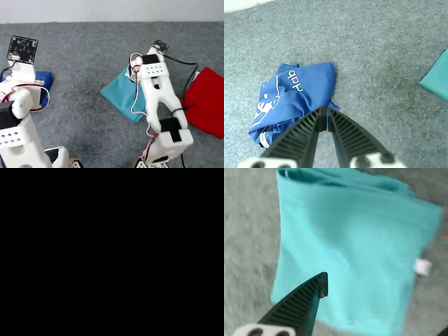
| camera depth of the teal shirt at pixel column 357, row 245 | 6.9 inches. |
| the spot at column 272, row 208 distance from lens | 7.3 inches. |
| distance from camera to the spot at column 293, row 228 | 7.3 inches. |
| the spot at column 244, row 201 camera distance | 7.5 inches. |
